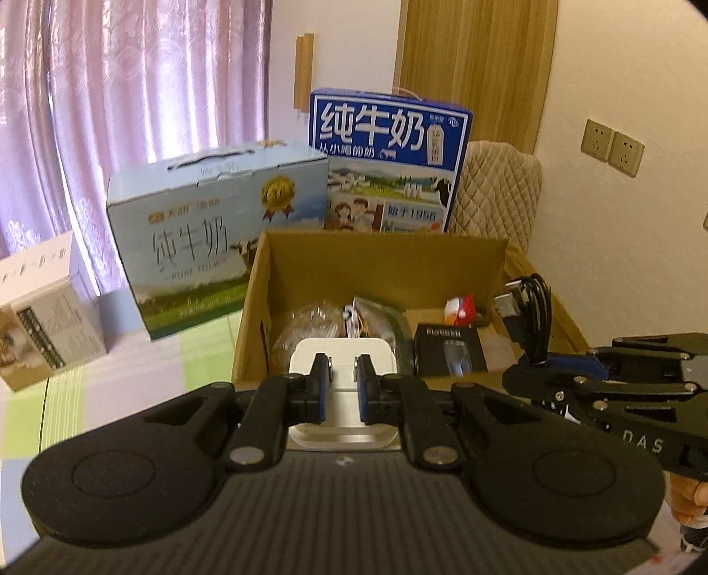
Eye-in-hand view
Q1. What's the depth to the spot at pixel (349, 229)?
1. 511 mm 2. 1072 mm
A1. 1

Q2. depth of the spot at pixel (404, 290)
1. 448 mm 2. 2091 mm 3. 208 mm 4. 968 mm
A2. 1

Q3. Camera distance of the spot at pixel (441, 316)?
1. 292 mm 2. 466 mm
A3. 2

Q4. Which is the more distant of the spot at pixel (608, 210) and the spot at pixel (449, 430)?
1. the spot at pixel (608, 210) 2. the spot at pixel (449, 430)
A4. 1

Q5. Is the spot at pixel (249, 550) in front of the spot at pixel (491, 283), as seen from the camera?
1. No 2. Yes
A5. 2

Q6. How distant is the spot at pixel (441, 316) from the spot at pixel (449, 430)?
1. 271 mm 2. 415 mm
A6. 2

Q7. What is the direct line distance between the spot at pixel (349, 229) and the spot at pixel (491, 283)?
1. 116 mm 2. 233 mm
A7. 2

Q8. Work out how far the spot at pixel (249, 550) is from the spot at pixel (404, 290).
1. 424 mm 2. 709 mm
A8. 1

